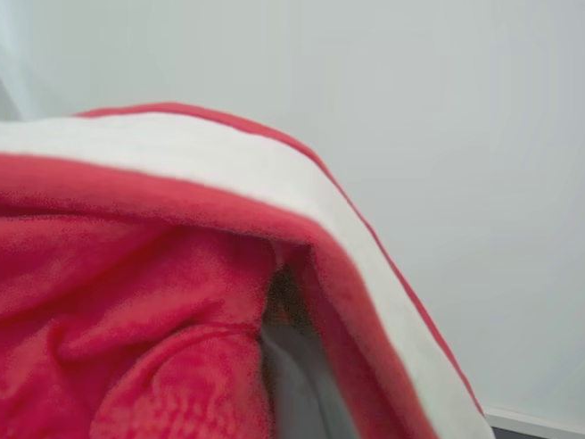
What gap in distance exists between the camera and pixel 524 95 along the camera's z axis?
50.2 centimetres

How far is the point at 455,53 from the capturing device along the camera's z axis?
1.688ft

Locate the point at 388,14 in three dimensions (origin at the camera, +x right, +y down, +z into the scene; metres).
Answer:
(0.111, -0.241, 0.528)

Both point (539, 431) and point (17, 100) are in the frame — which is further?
point (17, 100)

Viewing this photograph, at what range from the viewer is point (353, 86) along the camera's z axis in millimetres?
577

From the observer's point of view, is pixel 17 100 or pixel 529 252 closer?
pixel 529 252

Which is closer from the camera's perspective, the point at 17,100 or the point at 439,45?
the point at 439,45

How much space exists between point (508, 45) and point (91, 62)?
0.65m

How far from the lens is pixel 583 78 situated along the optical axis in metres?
0.47

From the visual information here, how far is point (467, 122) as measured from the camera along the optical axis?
21.15 inches

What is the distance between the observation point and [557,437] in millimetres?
627

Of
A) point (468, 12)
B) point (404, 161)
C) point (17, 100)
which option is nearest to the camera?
point (468, 12)

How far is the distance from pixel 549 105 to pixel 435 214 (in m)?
0.18

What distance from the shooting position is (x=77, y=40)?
0.74 meters

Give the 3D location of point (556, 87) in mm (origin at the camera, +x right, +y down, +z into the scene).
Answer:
(282, -141, 487)

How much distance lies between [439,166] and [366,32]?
0.619 feet

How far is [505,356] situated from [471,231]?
0.655ft

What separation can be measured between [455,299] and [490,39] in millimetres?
338

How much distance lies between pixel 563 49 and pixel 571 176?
0.14m

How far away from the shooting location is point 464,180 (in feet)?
1.85

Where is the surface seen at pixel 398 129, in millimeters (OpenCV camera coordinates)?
(134, -114, 573)

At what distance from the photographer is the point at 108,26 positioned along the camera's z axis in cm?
70.1

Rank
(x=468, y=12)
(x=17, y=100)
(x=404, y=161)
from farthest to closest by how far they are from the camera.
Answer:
(x=17, y=100)
(x=404, y=161)
(x=468, y=12)
